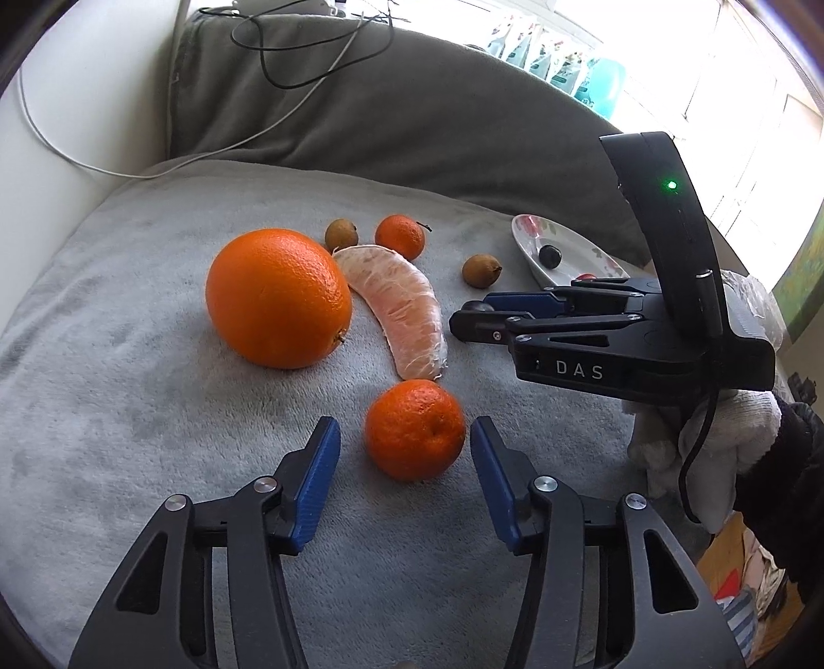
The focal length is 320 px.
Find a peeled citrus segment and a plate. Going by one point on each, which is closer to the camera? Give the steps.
Peeled citrus segment: pixel (393, 286), depth ≈ 18.8 cm
Plate: pixel (582, 256), depth ≈ 32.3 cm
Compare the depths: 18.8 < 32.3
Closer to the camera: peeled citrus segment
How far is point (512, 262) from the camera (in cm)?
28.1
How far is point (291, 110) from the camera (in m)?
0.275
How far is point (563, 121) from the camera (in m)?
0.297
